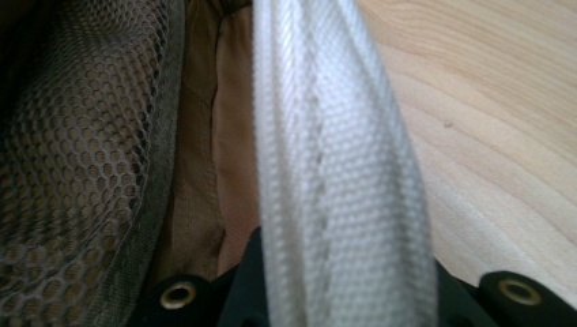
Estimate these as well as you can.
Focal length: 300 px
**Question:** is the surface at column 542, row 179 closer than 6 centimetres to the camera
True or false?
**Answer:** False

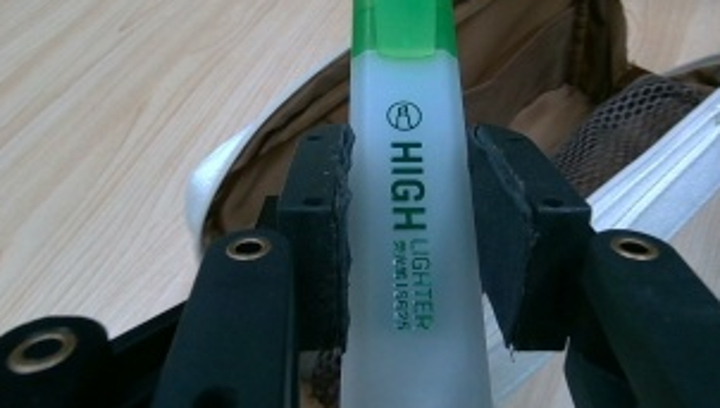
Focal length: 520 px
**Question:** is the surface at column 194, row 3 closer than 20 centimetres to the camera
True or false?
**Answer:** False

